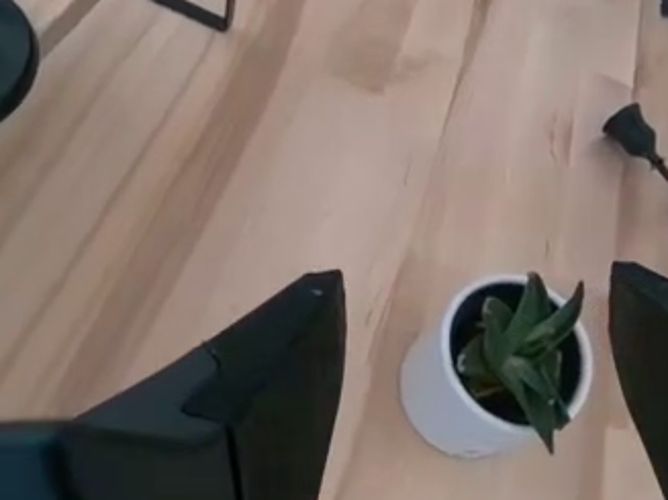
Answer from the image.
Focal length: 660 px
(1) Relative to the gripper, how far over to the left or right is the wooden board seen at (360, 137), in metres? Positive means right.
Solution: -0.051
(2) Figure out the distance from the fingertips to the small white pot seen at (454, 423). [metres]
Solution: 0.219
(3) depth from camera for the wooden board seen at (360, 137)
[metres]
Solution: 0.423
